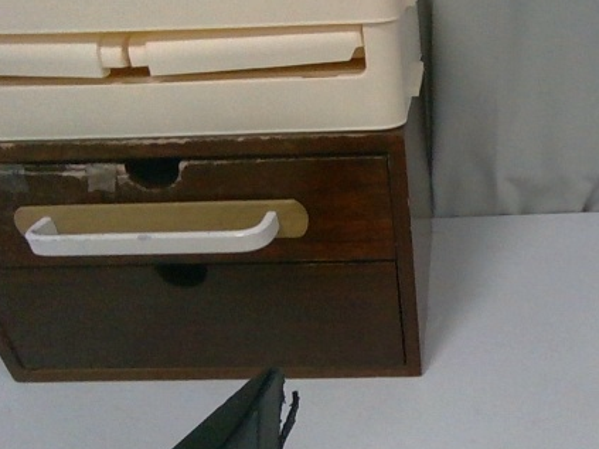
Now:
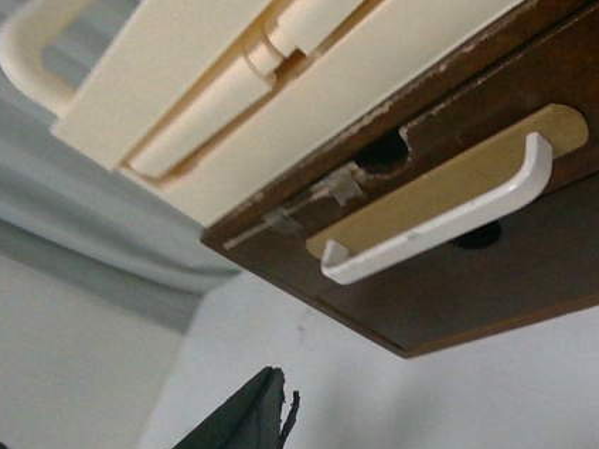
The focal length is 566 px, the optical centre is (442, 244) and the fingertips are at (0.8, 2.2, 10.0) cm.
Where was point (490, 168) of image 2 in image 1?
[229, 219]
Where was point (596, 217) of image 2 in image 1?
[280, 297]
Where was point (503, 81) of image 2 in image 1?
[273, 168]
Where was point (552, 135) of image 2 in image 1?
[283, 220]
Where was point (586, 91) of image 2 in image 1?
[318, 203]
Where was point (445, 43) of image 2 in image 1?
[250, 126]
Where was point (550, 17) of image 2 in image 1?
[321, 149]
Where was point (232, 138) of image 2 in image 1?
[30, 88]
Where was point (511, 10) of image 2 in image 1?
[302, 132]
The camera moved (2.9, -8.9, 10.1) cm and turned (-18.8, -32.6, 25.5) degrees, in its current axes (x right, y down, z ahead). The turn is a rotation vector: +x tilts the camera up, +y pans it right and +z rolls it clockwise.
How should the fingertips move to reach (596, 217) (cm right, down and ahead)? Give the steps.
Match in image 1: (280, 297)
Lens distortion: small
Without the rotation = (280, 297) rotated by (18.8, 32.6, -25.5) degrees = (600, 102)
Shift in y = 102 - 217 = -115 px
Pixels from centre = 102 - 244 = -142 px
Depth = (focal length * move down - pixels from centre * move ahead) / shift = (566 * (-8.9) - (-142) * 10.1) / (-115) = (-5037.4 - (-1434.2)) / (-115) = -3603.2 / (-115) = 31.3 cm
Right of the camera = (x - centre x) * depth / focal length = (596 - 442) * 31.3 / 566 = 8.5 cm
Down from the camera = (y - centre y) * depth / focal length = (217 - 244) * 31.3 / 566 = -1.5 cm
From the fingertips = (right, down, depth) - fingertips = (8.5, -1.5, 31.3) - (0.8, 2.2, 10.0) = (7.7, -3.7, 21.3) cm
Between the fingers? no
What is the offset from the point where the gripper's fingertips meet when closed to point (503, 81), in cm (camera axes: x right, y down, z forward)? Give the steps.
Match in image 1: (273, 168)
Lens distortion: small
Without the rotation = (273, 168) rotated by (18.8, 32.6, -25.5) degrees = (533, -18)
Shift in y = -18 - 81 = -99 px
Pixels from centre = -18 - 244 = -262 px
Depth = (focal length * move down - pixels from centre * move ahead) / shift = (566 * (-8.9) - (-262) * 10.1) / (-99) = (-5037.4 - (-2646.2)) / (-99) = -2391.2 / (-99) = 24.2 cm
Right of the camera = (x - centre x) * depth / focal length = (503 - 442) * 24.2 / 566 = 2.6 cm
Down from the camera = (y - centre y) * depth / focal length = (81 - 244) * 24.2 / 566 = -7.0 cm
From the fingertips = (right, down, depth) - fingertips = (2.6, -7.0, 24.2) - (0.8, 2.2, 10.0) = (1.8, -9.2, 14.2) cm
Between the fingers? no
